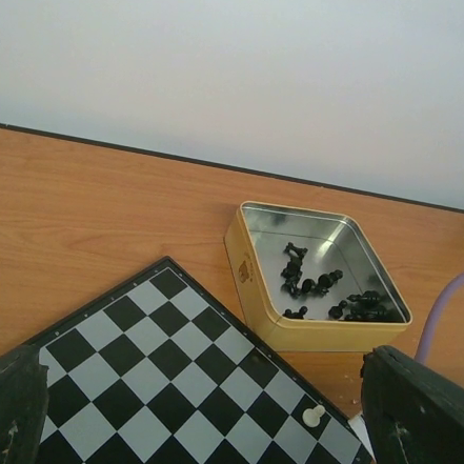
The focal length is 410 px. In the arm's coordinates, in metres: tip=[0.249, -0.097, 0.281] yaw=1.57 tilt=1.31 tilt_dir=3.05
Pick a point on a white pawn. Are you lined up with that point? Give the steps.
White pawn: at (314, 417)
Spot straight below the gripper: below the image
Error right in the image ≈ 0.185 m
Error up in the image ≈ 0.120 m
Image right, in the arm's axes = (cos(yaw), sin(yaw)) = (cos(1.57), sin(1.57)) = (0.001, 1.000)
Image up, in the arm's axes = (-sin(yaw), cos(yaw)) = (-1.000, 0.001)
Move = error right * image right + error up * image up = 0.185 * (0.001, 1.000) + 0.120 * (-1.000, 0.001) = (-0.120, 0.185) m
New position = tip + move = (0.249, -0.097) + (-0.120, 0.185) = (0.129, 0.088) m
Length of the move = sqrt((-0.120)^2 + 0.185^2) = 0.221 m
Lined up (within 0.02 m)? 0.221 >= 0.02, so no
